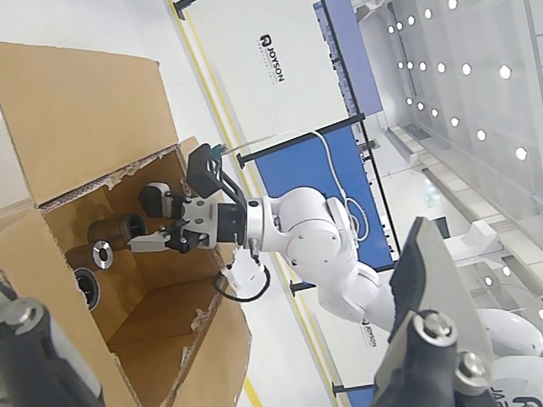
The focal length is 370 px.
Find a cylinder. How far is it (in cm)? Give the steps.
Location: (115, 231)
Endpoints: (88, 240), (145, 226)
Size in pixels = √((145 − 88)² + (240 − 226)²) = 59 px
Real size ≈ 8.6 cm
Depth = focal length × real size / size in pixels = 370 × 8.6 / 59 = 53.9 cm
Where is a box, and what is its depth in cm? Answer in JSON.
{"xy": [88, 119], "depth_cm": 33.1}
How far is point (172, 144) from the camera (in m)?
0.507
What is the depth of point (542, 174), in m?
5.880
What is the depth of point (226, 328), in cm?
52.6
